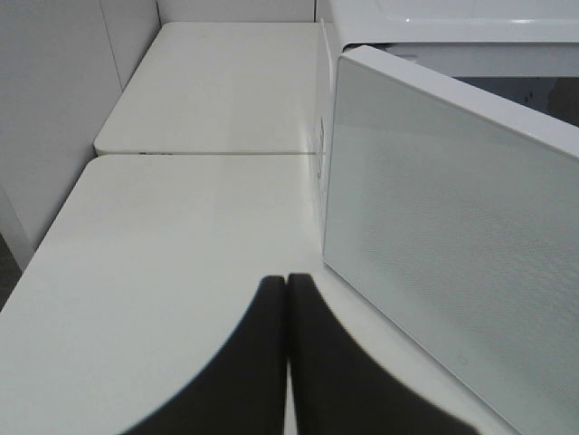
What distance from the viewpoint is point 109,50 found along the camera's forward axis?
0.802 m

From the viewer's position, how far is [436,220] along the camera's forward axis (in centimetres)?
35.1

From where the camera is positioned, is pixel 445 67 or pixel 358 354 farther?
pixel 445 67

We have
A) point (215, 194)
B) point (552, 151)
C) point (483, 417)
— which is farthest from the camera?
point (215, 194)

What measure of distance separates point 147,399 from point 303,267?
0.208 m

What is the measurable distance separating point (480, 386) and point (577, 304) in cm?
14.4

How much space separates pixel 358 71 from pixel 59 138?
457mm

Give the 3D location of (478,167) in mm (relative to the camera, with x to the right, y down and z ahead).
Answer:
(128, -21, 302)

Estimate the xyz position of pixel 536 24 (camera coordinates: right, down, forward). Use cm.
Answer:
(22.1, -15.4, 39.9)

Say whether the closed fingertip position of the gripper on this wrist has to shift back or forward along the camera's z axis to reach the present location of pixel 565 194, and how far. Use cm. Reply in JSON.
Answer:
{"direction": "forward", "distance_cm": 14.2}

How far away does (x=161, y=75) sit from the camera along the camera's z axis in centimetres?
93.1

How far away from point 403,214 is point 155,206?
359 mm

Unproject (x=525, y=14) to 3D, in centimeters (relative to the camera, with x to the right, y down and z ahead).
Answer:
(21.9, -16.9, 41.6)

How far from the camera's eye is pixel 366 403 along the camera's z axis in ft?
0.210

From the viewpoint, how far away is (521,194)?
0.285 m

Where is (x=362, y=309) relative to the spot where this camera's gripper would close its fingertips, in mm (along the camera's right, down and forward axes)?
(78, 85, 349)

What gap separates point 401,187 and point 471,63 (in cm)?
12.9

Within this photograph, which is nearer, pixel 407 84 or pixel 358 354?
pixel 358 354

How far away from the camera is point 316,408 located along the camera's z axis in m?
0.064

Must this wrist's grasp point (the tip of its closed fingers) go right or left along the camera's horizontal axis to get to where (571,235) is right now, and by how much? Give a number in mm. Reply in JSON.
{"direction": "right", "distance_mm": 169}

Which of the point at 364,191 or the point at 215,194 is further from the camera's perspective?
the point at 215,194

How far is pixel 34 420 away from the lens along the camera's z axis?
384 mm

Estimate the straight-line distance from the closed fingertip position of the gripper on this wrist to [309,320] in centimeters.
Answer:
3.0

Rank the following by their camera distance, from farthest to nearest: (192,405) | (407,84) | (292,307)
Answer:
1. (407,84)
2. (292,307)
3. (192,405)

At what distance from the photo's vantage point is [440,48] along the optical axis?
1.257 ft

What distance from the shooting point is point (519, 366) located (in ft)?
1.118

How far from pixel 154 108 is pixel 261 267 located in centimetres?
44.6
